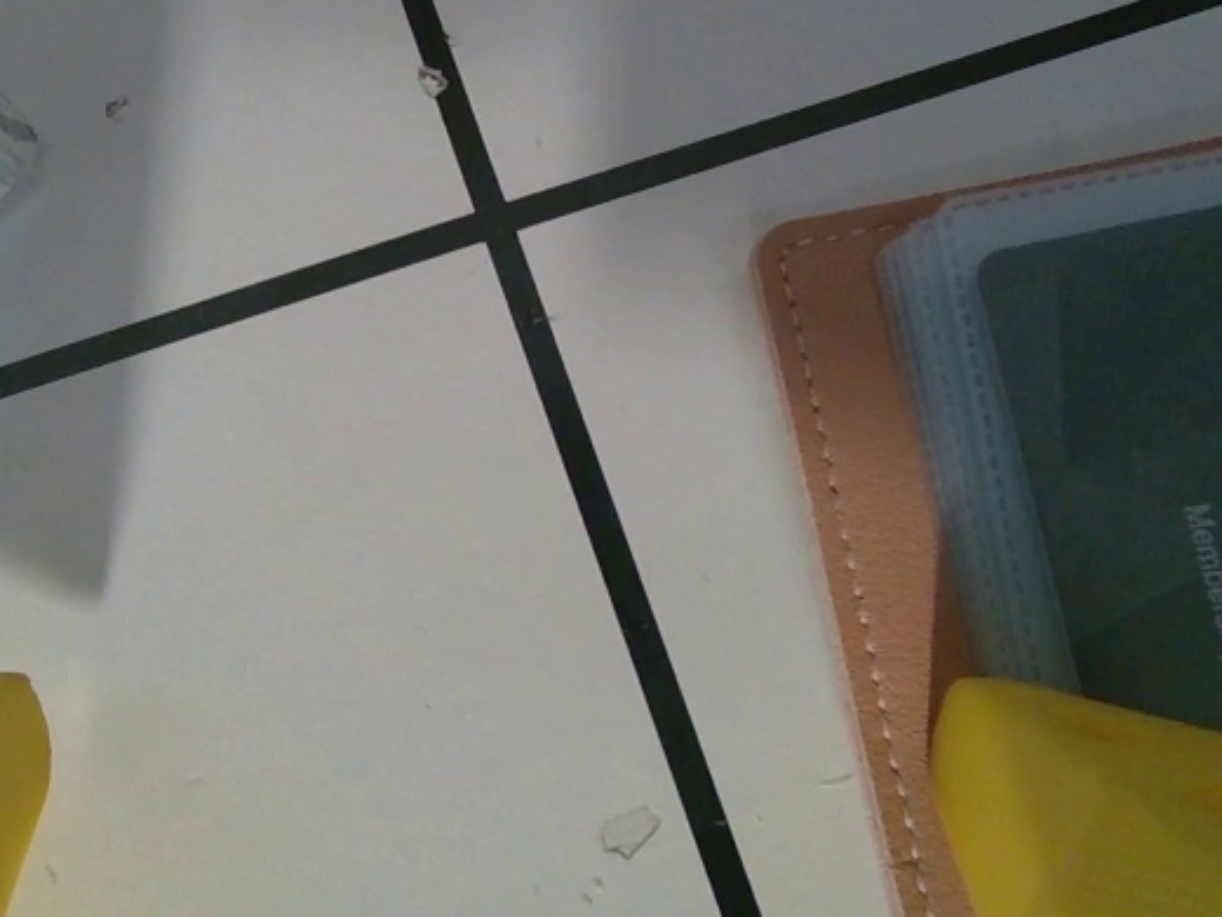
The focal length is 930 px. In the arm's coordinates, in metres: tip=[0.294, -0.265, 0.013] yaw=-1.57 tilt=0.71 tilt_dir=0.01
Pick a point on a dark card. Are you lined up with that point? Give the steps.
Dark card: at (1115, 452)
Going straight down, the gripper lands at: (489, 717)
Gap right in the image ≈ 0.064 m
Gap up in the image ≈ 0.026 m
Image right, in the arm's axes = (cos(yaw), sin(yaw)) = (cos(-1.57), sin(-1.57)) = (0.001, -1.000)
Image up, in the arm's axes = (-sin(yaw), cos(yaw)) = (1.000, 0.001)
Move = gap right * image right + gap up * image up = 0.064 * (0.001, -1.000) + 0.026 * (1.000, 0.001) = (0.026, -0.064) m
New position = tip + move = (0.294, -0.265) + (0.026, -0.064) = (0.320, -0.329) m
Distance to move = sqrt(0.026^2 + (-0.064)^2) = 0.069 m
Lined up (within 0.02 m)? 0.069 >= 0.02, so no
